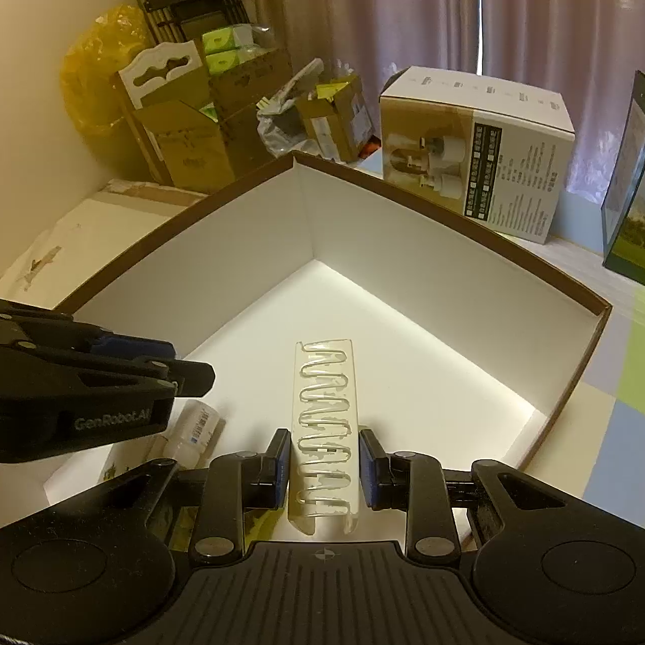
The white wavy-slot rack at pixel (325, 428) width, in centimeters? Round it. Roughly 2 cm.
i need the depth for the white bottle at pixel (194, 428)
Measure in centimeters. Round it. Estimated at 24 cm.
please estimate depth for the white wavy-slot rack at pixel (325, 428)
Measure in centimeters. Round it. Around 13 cm.
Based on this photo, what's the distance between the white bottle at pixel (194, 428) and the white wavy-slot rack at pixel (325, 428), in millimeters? Somewhere around 144 mm.
